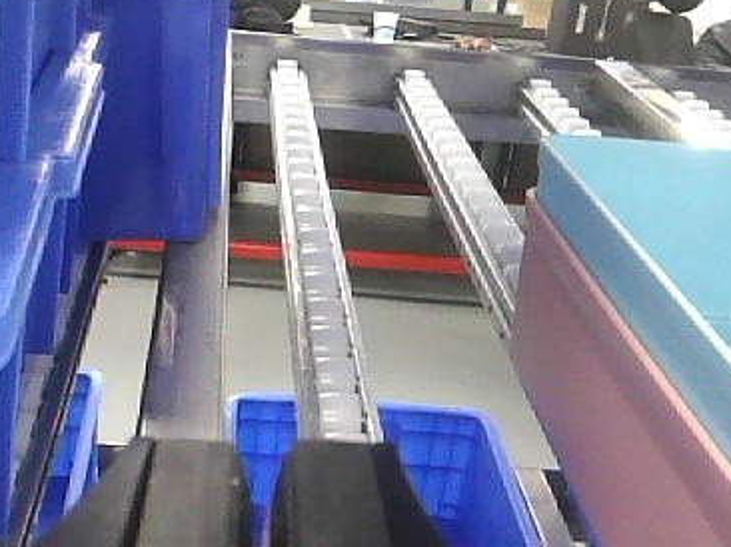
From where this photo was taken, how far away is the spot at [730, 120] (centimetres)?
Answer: 109.3 cm
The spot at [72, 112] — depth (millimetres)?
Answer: 387 mm
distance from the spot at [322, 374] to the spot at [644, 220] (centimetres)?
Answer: 19.0 cm
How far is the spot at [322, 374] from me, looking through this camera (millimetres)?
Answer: 537 mm
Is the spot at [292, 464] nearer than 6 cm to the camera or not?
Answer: no
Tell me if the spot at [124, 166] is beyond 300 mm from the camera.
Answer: yes
